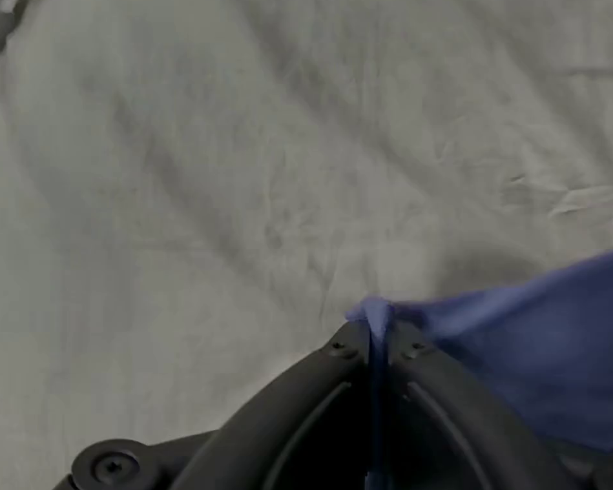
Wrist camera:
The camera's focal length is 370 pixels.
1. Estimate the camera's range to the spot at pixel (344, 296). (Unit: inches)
Approximately 5.0 inches.
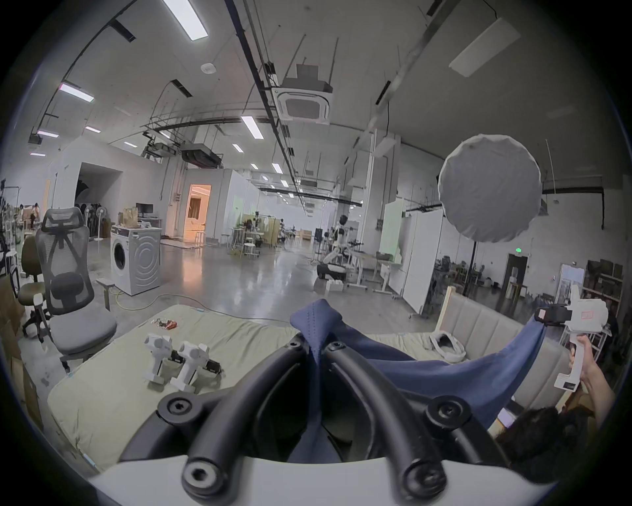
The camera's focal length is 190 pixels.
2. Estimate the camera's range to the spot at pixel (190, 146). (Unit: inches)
Approximately 187.6 inches.
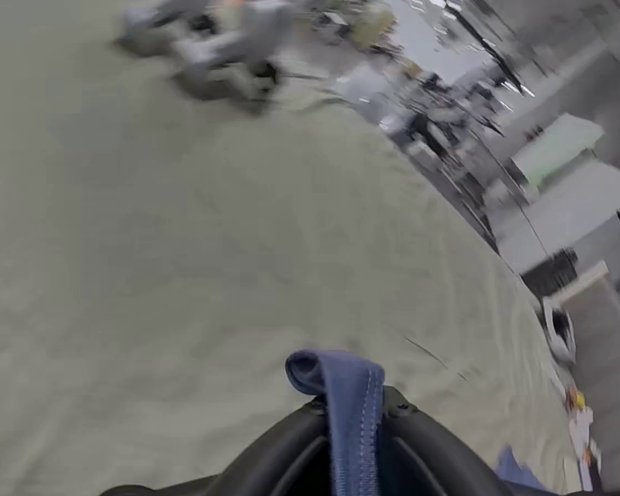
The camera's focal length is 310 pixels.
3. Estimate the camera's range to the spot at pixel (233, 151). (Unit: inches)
Approximately 16.3 inches.
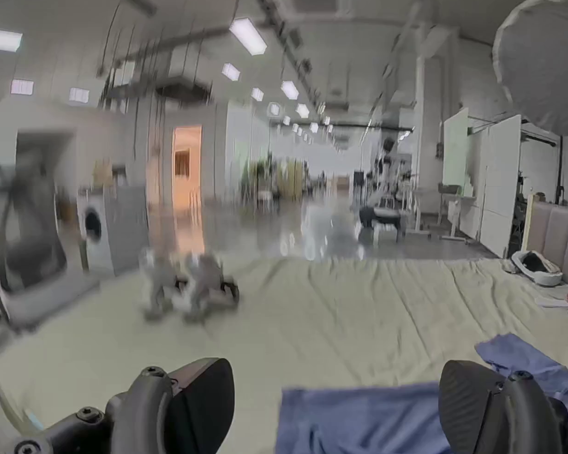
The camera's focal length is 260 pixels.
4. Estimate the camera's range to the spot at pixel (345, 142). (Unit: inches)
Approximately 288.4 inches.
